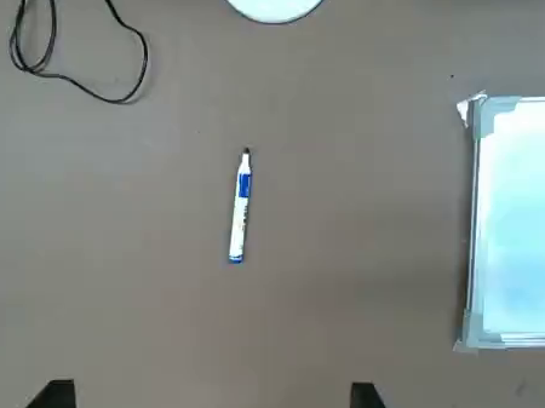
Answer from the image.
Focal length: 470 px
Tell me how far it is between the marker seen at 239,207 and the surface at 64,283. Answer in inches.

9.5

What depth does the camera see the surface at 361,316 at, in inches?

22.9

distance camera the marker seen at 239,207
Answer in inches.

22.0

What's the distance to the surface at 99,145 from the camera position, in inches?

22.0

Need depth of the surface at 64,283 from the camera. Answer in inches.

22.4

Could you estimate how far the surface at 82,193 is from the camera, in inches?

22.1

